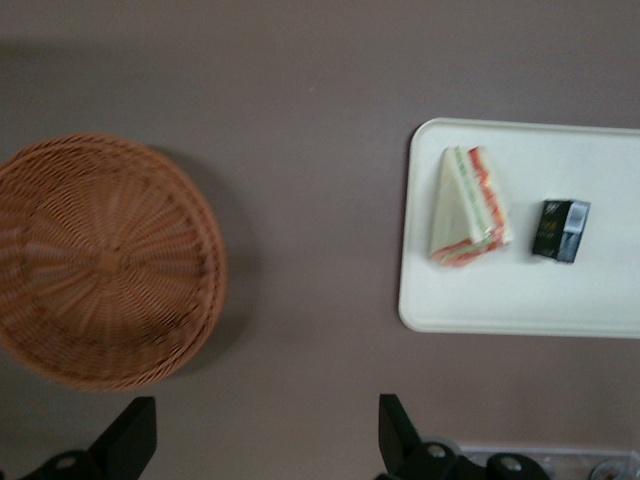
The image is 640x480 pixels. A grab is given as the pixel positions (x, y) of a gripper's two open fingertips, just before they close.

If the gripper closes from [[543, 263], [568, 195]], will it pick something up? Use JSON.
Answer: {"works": true}

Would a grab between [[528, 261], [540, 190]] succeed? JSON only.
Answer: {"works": false, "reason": "slips"}

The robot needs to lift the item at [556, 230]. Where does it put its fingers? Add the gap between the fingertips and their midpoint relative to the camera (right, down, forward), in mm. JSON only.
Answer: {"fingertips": [[551, 194], [560, 265]], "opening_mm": 88, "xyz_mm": [283, -18, 469]}

